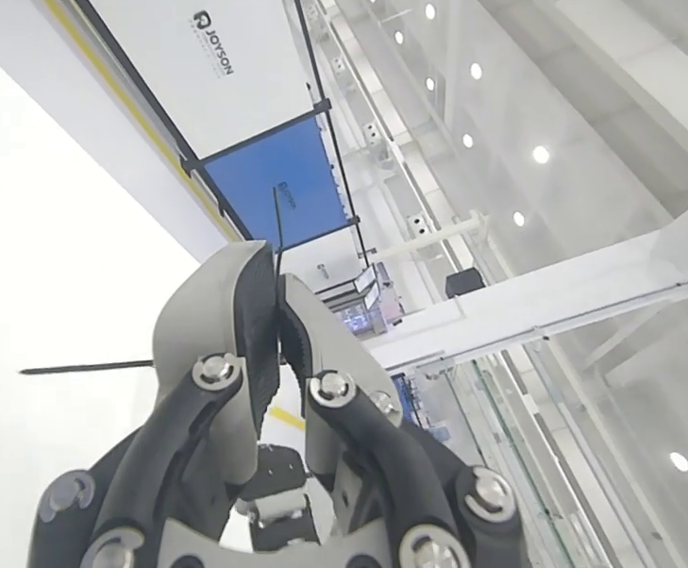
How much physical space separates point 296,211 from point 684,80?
3.343 metres

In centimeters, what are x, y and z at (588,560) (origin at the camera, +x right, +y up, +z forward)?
(249.9, -288.5, 489.2)

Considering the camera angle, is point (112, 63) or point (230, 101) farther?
point (230, 101)

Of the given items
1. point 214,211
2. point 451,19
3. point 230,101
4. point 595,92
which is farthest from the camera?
point 451,19

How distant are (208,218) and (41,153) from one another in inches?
100.37

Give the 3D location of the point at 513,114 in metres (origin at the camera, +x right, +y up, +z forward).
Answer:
(1.921, 1.975, 5.239)

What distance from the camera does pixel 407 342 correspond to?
3.897 metres

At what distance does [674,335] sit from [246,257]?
17.373 feet

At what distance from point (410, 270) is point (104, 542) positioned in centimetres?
569.5

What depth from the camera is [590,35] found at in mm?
4147

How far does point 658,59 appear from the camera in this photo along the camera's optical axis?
3.936 meters

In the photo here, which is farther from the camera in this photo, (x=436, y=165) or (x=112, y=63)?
(x=436, y=165)

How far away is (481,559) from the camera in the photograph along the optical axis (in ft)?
0.222

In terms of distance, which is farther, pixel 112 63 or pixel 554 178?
pixel 554 178

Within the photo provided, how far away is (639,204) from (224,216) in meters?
3.670

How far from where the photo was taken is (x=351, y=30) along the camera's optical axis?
6.660m

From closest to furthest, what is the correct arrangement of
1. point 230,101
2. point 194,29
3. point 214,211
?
point 194,29
point 230,101
point 214,211

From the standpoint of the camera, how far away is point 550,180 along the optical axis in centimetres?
500.8

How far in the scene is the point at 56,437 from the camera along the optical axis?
0.939ft

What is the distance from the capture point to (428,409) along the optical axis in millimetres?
5367

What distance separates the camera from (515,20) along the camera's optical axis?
505.8cm

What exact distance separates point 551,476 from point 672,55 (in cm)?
430.4

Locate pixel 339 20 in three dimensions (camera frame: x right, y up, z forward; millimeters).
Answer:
(-101, 4191, 6689)
